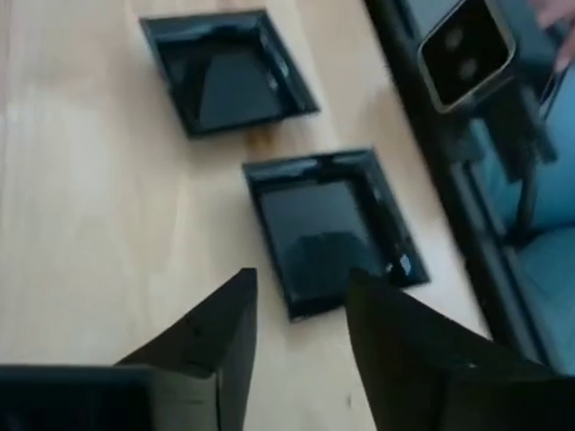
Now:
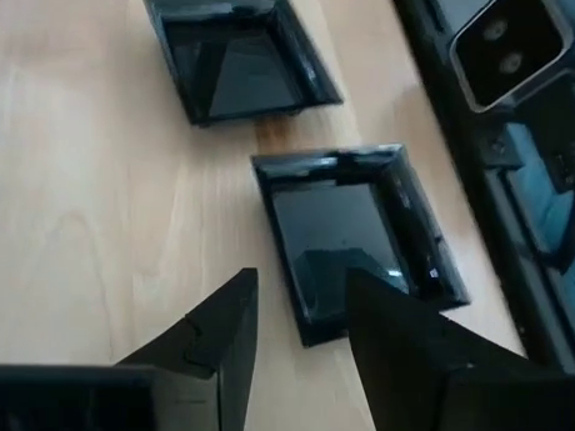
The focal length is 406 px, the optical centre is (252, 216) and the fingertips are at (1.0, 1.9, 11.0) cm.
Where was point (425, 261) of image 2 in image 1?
[395, 247]
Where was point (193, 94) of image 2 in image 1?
[188, 109]
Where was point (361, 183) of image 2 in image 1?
[339, 180]
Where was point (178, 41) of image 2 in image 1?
[171, 60]
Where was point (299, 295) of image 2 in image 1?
[286, 280]
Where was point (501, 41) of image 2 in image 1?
[460, 48]
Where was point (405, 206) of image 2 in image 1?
[377, 199]
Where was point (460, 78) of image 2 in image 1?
[427, 80]
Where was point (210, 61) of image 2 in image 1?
[201, 77]
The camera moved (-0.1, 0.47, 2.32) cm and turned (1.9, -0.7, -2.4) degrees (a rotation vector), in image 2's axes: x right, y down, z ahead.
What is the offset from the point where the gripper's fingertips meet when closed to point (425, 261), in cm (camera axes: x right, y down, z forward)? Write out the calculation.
In image 1: (395, 247)
Lens distortion: small
Without the rotation = (395, 247) rotated by (-1.9, 0.7, 2.4) degrees = (399, 267)
Disparity in x = 399 - 425 = -26 px
Pixels from centre = 399 - 252 = 147 px
Depth = (focal length * move right - pixels from centre * move ahead) / disparity = (406 * (-0.1) - 147 * 2.32) / (-26) = (-40.6 - 341.04) / (-26) = -381.64 / (-26) = 14.7 cm
Right of the camera = (x - centre x) * depth / focal length = (425 - 252) * 14.7 / 406 = 6.3 cm
Down from the camera = (y - centre y) * depth / focal length = (261 - 216) * 14.7 / 406 = 1.6 cm
Offset = (right, down, depth) - fingertips = (6.3, 1.6, 14.7) - (1.0, 1.9, 11.0) = (5.3, -0.3, 3.7) cm
If I closed now, would that point be between the fingertips? no
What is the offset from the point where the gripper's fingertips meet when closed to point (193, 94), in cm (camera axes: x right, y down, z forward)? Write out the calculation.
In image 1: (188, 109)
Lens distortion: small
Without the rotation = (188, 109) rotated by (-1.9, 0.7, 2.4) degrees = (198, 121)
Disparity in y = 121 - 94 = 27 px
Pixels from centre = 121 - 216 = -95 px
Depth = (focal length * move down - pixels from centre * move ahead) / disparity = (406 * 0.47 - (-95) * 2.32) / 27 = (190.82 - (-220.4)) / 27 = 411.22 / 27 = 15.2 cm
Right of the camera = (x - centre x) * depth / focal length = (193 - 252) * 15.2 / 406 = -2.2 cm
Down from the camera = (y - centre y) * depth / focal length = (94 - 216) * 15.2 / 406 = -4.6 cm
Offset = (right, down, depth) - fingertips = (-2.2, -4.6, 15.2) - (1.0, 1.9, 11.0) = (-3.2, -6.5, 4.2) cm
If I closed now, would that point be between the fingertips? no
